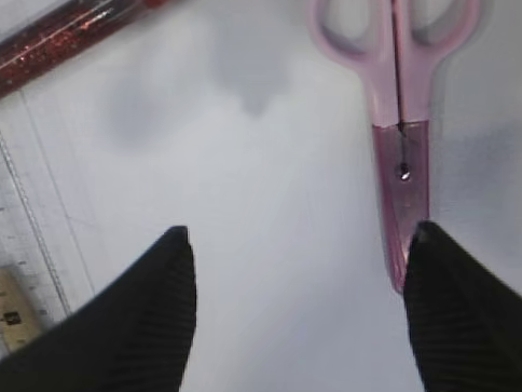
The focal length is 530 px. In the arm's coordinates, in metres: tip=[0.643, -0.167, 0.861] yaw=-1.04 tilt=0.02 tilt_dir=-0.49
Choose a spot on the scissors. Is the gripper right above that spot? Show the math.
Scissors: pixel (396, 69)
Spot straight below the gripper: (291, 128)
Offset right in the image ≈ 0.034 m
Offset up in the image ≈ 0.021 m
Image right, in the arm's axes = (cos(yaw), sin(yaw)) = (cos(-1.04), sin(-1.04)) = (0.506, -0.862)
Image up, in the arm's axes = (-sin(yaw), cos(yaw)) = (0.862, 0.506)
Move = offset right × image right + offset up × image up = 0.034 × (0.506, -0.862) + 0.021 × (0.862, 0.506) = (0.035, -0.019) m
New position = tip + move = (0.643, -0.167) + (0.035, -0.019) = (0.678, -0.186) m
Length of the move = √(0.035² + (-0.019)²) = 0.040 m
Lined up (within 0.02 m)? 0.040 ≥ 0.02, so no
